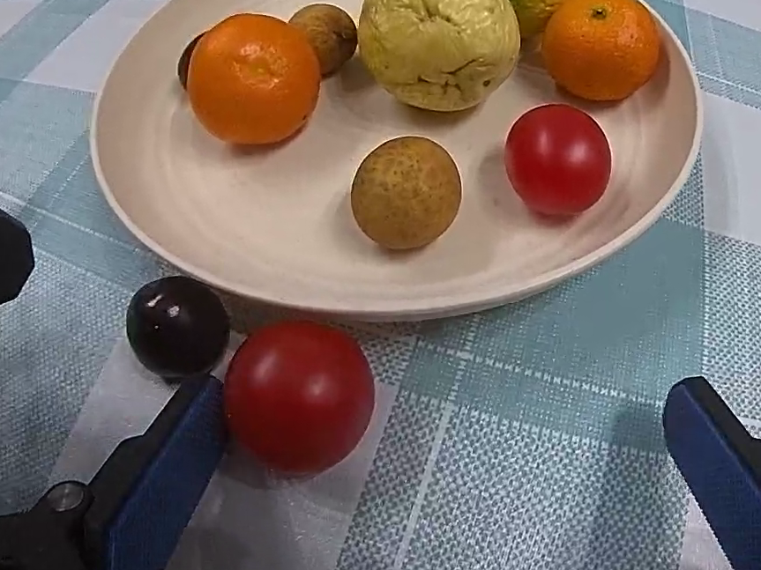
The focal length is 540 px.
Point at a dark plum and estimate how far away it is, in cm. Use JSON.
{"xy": [177, 328], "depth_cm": 10.9}
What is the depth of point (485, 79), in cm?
15.1
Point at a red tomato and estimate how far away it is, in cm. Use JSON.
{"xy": [559, 159], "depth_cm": 13.3}
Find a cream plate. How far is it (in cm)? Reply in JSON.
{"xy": [510, 258], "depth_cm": 14.0}
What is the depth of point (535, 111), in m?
0.140
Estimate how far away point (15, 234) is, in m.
0.079
